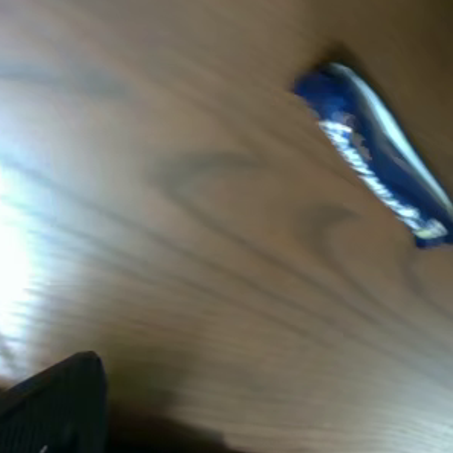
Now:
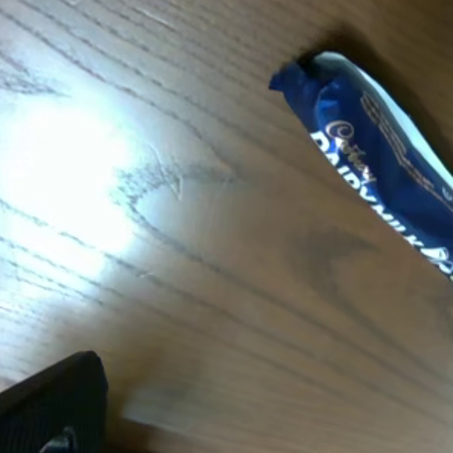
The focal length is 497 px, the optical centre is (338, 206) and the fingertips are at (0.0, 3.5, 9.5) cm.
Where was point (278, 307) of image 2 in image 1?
[282, 269]
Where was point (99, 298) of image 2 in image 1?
[134, 270]
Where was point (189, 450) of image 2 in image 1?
[199, 411]
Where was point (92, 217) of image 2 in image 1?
[136, 199]
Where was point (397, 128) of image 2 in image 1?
[381, 122]
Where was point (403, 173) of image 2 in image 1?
[387, 154]
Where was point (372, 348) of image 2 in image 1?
[353, 300]
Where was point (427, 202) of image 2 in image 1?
[404, 176]
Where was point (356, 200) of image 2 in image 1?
[347, 179]
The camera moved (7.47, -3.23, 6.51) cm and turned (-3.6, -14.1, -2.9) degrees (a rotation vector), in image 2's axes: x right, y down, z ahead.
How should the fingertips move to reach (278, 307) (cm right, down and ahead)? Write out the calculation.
Same point in image 1: (282, 269)
Lens distortion: small
With the camera's turn undone = (282, 269) rotated by (3.6, 14.1, 2.9) degrees = (403, 238)
Shift in x = 403 - 278 = 125 px
Pixels from centre = 403 - 338 = 65 px
Depth = (focal length * move right - pixels from centre * move ahead) / shift = (497 * 7.47 - 65 * 6.51) / 125 = (3712.59 - 423.15) / 125 = 3289.44 / 125 = 26.3 cm
Right of the camera = (x - centre x) * depth / focal length = (278 - 338) * 26.3 / 497 = -3.2 cm
Down from the camera = (y - centre y) * depth / focal length = (307 - 206) * 26.3 / 497 = 5.3 cm
From the fingertips = (right, down, depth) - fingertips = (-3.2, 5.3, 26.3) - (0.0, 3.5, 9.5) = (-3.2, 1.8, 16.8) cm
If I closed now, would that point be between the fingertips? no
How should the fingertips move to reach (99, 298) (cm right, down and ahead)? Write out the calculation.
Same point in image 1: (134, 270)
Lens distortion: small
With the camera's turn undone = (134, 270) rotated by (3.6, 14.1, 2.9) degrees = (265, 229)
Shift in x = 265 - 99 = 166 px
Pixels from centre = 265 - 338 = -73 px
Depth = (focal length * move right - pixels from centre * move ahead) / shift = (497 * 7.47 - (-73) * 6.51) / 166 = (3712.59 - (-475.23)) / 166 = 4187.82 / 166 = 25.2 cm
Right of the camera = (x - centre x) * depth / focal length = (99 - 338) * 25.2 / 497 = -12.1 cm
Down from the camera = (y - centre y) * depth / focal length = (298 - 206) * 25.2 / 497 = 4.7 cm
From the fingertips = (right, down, depth) - fingertips = (-12.1, 4.7, 25.2) - (0.0, 3.5, 9.5) = (-12.1, 1.2, 15.7) cm
If I closed now, would that point be between the fingertips? no
